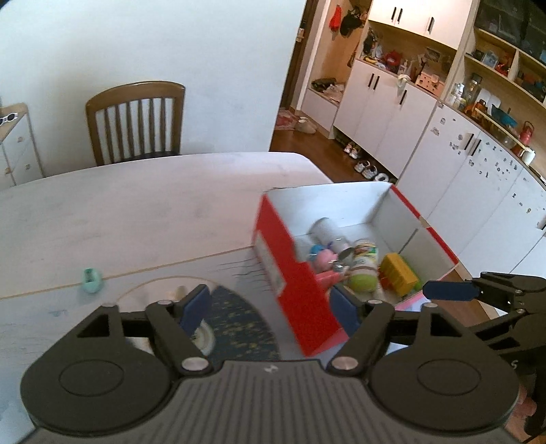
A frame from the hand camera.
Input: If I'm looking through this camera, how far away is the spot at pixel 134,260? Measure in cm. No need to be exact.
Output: 34 cm.
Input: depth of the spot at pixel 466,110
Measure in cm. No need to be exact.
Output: 135 cm.
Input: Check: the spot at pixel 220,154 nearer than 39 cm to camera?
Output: No.
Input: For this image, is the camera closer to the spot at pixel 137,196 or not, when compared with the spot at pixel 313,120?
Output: Yes.
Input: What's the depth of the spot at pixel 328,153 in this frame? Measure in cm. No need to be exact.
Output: 237 cm.
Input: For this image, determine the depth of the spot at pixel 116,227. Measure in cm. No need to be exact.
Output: 37 cm.
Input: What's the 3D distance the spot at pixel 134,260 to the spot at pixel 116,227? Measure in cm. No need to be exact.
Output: 8 cm.
